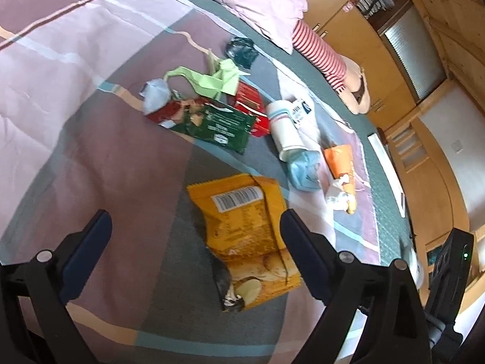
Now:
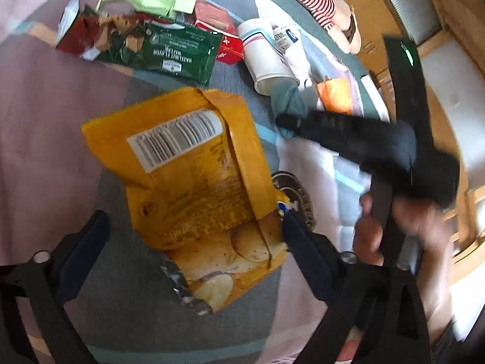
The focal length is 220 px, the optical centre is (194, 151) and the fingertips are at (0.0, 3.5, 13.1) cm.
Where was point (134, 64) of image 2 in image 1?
[195, 134]
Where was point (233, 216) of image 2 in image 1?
[265, 248]
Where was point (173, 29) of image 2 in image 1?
[223, 111]
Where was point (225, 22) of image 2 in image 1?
[258, 102]
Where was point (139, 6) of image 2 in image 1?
[197, 86]
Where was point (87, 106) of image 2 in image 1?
[166, 162]
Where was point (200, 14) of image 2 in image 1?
[240, 96]
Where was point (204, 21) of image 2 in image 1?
[243, 102]
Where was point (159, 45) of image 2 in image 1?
[212, 122]
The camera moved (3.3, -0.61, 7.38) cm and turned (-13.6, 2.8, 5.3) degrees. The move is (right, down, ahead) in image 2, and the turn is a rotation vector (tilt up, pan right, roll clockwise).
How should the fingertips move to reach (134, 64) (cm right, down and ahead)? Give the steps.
In image 1: (195, 134)
Lens distortion: too large to triangulate
Depth ~ 16.3 cm
Right of the camera ~ -4.9 cm
Down from the camera ~ -7.1 cm
Offset = (right, down, depth) - fingertips = (-4.9, -7.1, 16.3) - (0.0, 3.5, 13.1) = (-4.9, -10.6, 3.2) cm
Would the fingertips close on that exact spot? no
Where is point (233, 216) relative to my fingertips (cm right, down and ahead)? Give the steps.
In image 1: (265, 248)
Lens distortion: too large to triangulate
Depth ~ 10.3 cm
Right of the camera ~ 1.9 cm
Down from the camera ~ 3.2 cm
Offset = (right, down, depth) - fingertips = (1.9, 3.2, 10.3) - (0.0, 3.5, 13.1) = (1.9, -0.3, -2.8) cm
Would the fingertips close on that exact spot? maybe
